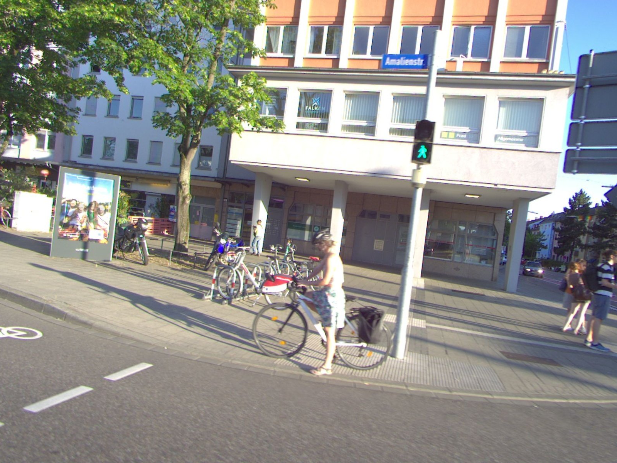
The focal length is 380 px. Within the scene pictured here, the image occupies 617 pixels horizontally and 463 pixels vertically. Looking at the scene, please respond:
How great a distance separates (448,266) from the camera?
21.1m

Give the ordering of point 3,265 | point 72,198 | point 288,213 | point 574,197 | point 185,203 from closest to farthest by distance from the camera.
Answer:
point 3,265 < point 72,198 < point 185,203 < point 288,213 < point 574,197

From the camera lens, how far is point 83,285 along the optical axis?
716 centimetres

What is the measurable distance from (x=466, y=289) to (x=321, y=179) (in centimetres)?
834

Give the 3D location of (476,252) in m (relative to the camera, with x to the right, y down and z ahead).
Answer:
(9.65, 1.17, 21.25)

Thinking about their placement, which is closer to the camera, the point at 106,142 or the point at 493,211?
the point at 493,211

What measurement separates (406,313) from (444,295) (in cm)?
860

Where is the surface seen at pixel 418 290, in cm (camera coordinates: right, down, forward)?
(406, 207, 1367)

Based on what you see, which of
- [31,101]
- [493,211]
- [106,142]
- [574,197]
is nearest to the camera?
[31,101]

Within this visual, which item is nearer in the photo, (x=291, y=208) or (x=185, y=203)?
(x=185, y=203)

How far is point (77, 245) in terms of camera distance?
1068 centimetres

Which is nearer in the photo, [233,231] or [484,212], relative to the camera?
[484,212]

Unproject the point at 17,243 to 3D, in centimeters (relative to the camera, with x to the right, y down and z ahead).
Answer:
(-912, 38, 1251)

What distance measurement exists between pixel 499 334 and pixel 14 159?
1329 inches

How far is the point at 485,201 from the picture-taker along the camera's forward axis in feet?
61.8

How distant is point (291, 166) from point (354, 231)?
7276 mm

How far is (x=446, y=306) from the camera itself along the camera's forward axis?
427 inches

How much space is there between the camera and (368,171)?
51.7 ft

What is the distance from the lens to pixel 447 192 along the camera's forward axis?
17.5 m

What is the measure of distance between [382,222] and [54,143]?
81.7 ft

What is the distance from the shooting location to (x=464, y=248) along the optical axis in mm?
20975

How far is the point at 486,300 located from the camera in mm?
12956

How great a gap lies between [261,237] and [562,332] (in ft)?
42.8
